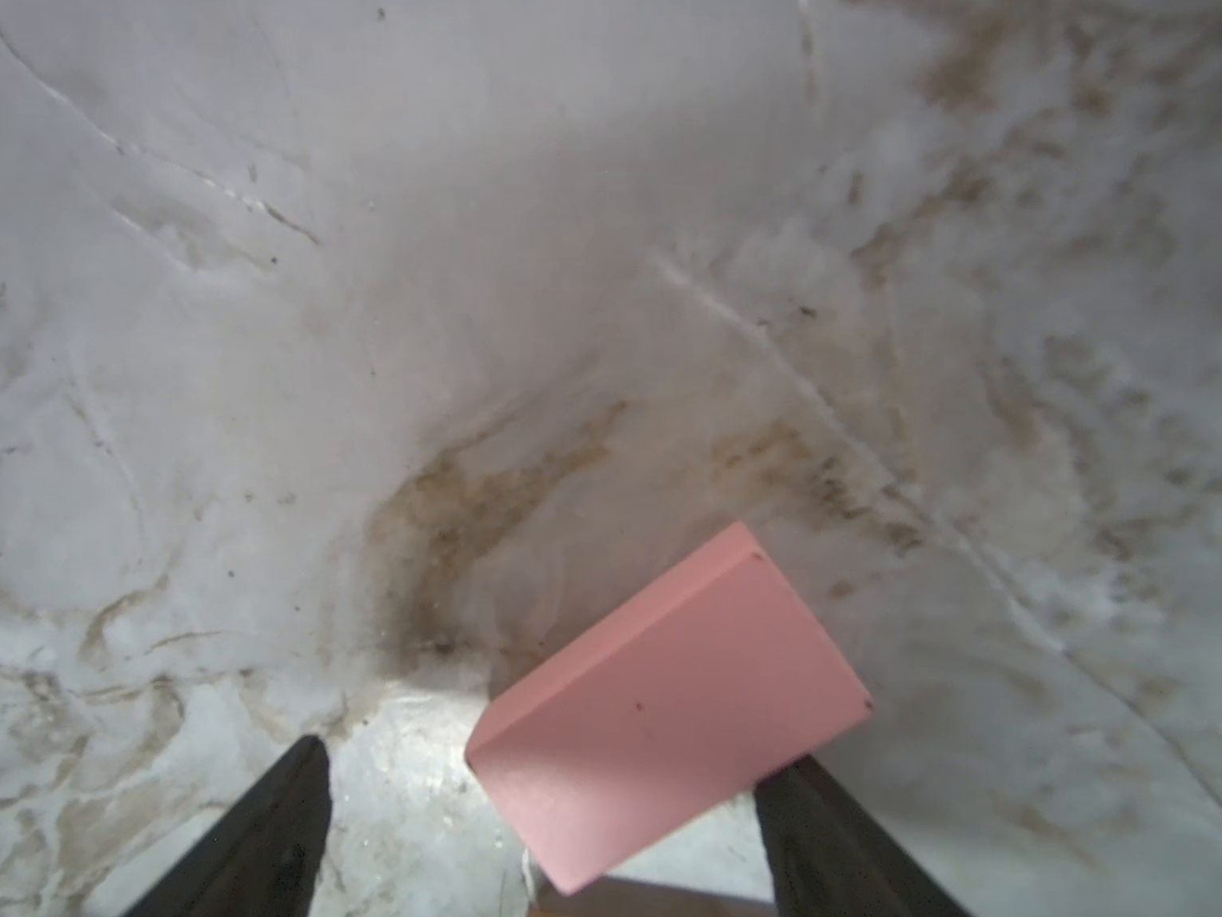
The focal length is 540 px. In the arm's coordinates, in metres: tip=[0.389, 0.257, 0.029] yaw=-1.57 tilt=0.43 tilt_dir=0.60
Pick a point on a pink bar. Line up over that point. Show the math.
Pink bar: at (668, 710)
Where the gripper would land: (538, 762)
Gap right in the image ≈ 0.022 m
Gap up in the image ≈ 0.014 m
Image right, in the arm's axes = (cos(yaw), sin(yaw)) = (cos(-1.57), sin(-1.57)) = (0.001, -1.000)
Image up, in the arm's axes = (-sin(yaw), cos(yaw)) = (1.000, 0.001)
Move = gap right × image right + gap up × image up = 0.022 × (0.001, -1.000) + 0.014 × (1.000, 0.001) = (0.014, -0.022) m
New position = tip + move = (0.389, 0.257) + (0.014, -0.022) = (0.403, 0.235) m
Length of the move = √(0.014² + (-0.022)²) = 0.026 m
Lined up already (within 0.02 m)? 0.026 ≥ 0.02, so no
